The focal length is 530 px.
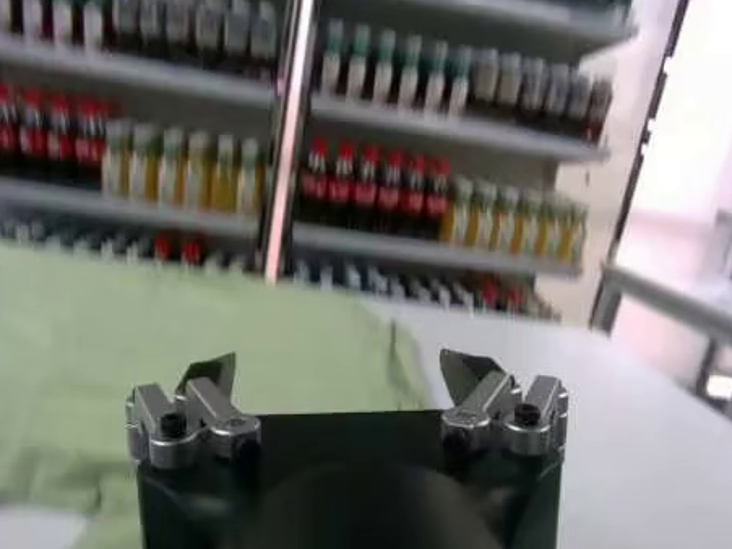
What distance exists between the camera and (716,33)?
1.99 meters

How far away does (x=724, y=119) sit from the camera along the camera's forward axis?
6.970 ft

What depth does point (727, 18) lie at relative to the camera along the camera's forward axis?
6.496ft

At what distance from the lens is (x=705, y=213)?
89.17 inches

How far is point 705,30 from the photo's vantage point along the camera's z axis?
1980mm

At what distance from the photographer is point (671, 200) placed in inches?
87.61

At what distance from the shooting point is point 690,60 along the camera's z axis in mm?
2020

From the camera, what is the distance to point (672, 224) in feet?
7.42

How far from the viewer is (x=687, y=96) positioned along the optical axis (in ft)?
6.79
